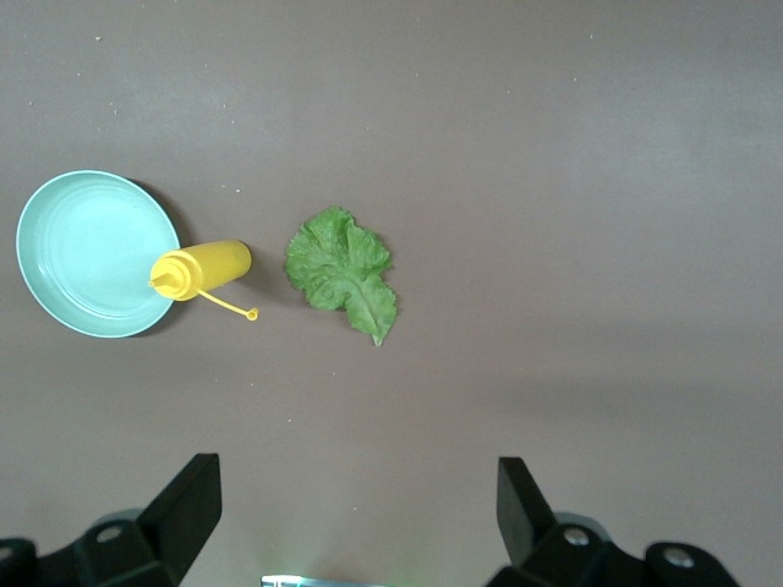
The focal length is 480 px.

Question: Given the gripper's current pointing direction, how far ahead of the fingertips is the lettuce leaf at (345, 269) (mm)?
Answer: 400 mm.

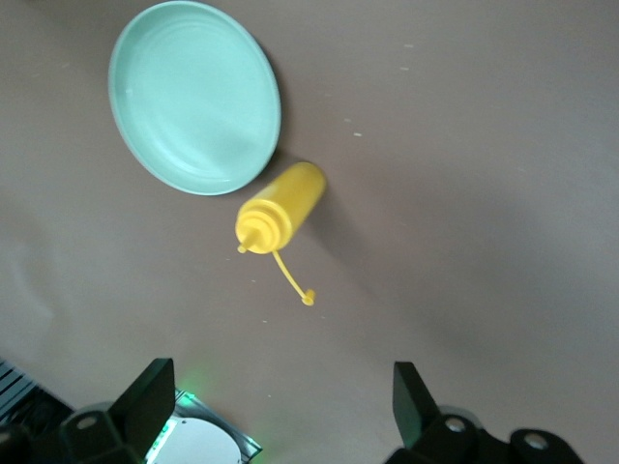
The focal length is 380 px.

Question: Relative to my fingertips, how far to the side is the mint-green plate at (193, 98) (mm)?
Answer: Left: 119 mm.

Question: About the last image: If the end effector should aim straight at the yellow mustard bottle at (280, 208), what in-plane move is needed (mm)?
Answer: Left: 13 mm, up: 63 mm.

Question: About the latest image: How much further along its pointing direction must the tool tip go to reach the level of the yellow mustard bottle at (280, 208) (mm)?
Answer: 152 mm.

